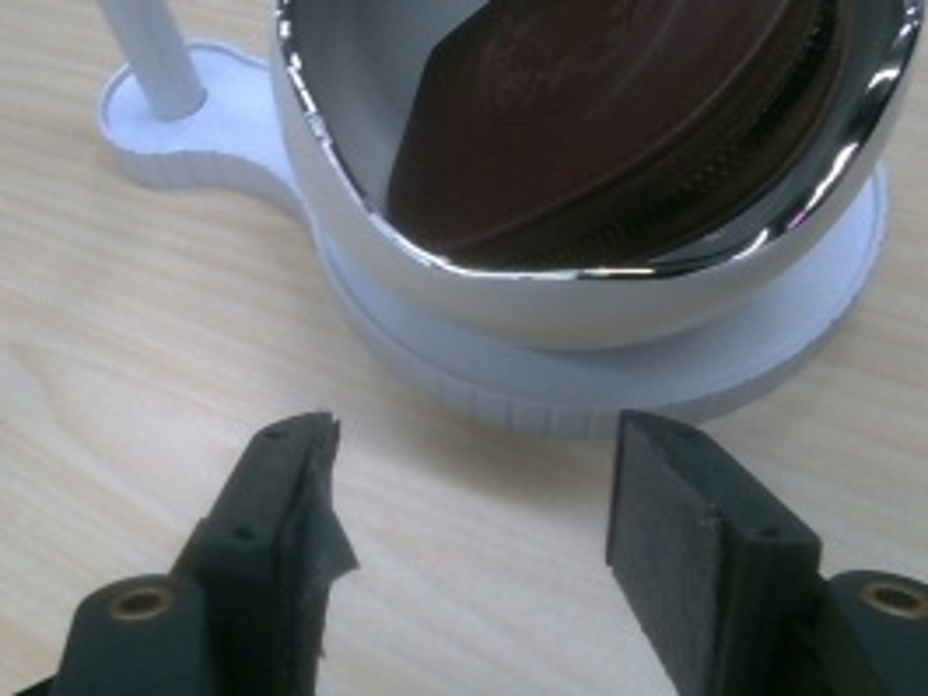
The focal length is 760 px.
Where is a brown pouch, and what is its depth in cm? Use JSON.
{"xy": [614, 113], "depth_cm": 14.3}
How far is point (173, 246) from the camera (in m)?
0.253
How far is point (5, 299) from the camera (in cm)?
25.2
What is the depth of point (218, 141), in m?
0.253
